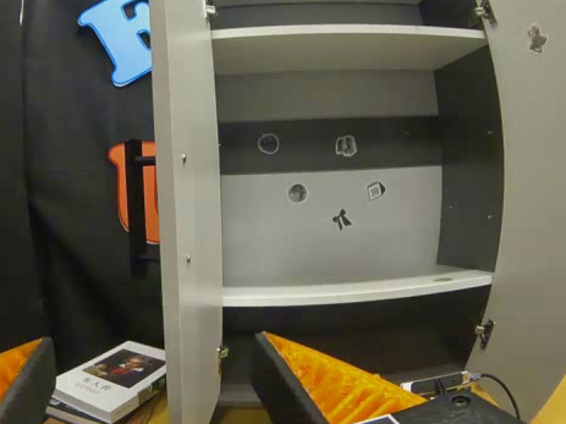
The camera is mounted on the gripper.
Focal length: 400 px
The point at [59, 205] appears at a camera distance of 0.838 m.
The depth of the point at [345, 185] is 0.526 m.
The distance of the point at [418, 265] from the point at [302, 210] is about 0.206 m.
